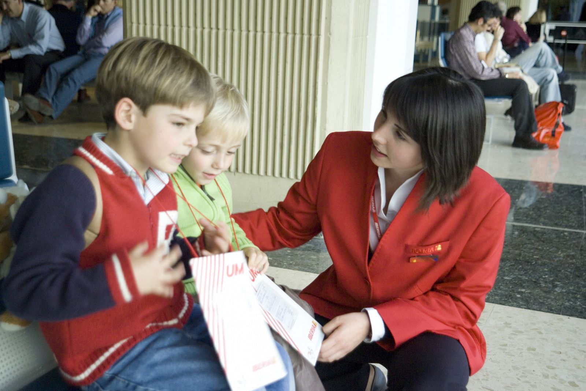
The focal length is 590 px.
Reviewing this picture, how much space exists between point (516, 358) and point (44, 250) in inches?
76.5

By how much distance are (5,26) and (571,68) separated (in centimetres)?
1256

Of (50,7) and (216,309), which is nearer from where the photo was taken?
(216,309)

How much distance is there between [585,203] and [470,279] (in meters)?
3.16

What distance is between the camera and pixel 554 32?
56.0 ft

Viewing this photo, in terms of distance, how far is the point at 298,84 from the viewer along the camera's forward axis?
358 cm

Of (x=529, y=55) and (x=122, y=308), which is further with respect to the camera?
(x=529, y=55)

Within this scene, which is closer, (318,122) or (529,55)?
(318,122)

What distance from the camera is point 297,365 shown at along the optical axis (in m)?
1.36

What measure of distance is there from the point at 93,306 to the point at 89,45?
6.53 m

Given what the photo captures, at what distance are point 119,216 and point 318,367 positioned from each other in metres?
0.94

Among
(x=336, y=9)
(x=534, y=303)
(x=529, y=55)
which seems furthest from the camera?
(x=529, y=55)

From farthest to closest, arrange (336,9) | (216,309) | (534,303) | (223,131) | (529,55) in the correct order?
(529,55), (336,9), (534,303), (223,131), (216,309)

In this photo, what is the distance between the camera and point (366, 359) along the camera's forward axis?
1.80m

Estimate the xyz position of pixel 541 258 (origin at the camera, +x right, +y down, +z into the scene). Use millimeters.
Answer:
(1392, 355, 3293)

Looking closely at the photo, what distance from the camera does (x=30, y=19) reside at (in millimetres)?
7086

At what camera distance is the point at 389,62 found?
4.17m

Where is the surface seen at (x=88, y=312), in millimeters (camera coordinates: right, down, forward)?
(-346, 198, 995)

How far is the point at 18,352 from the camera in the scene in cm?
129

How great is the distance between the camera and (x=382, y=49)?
12.9ft

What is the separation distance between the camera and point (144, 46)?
1.18 meters

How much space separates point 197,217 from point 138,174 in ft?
1.24

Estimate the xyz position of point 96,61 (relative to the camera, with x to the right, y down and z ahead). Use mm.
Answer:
(-2275, -1556, 6805)
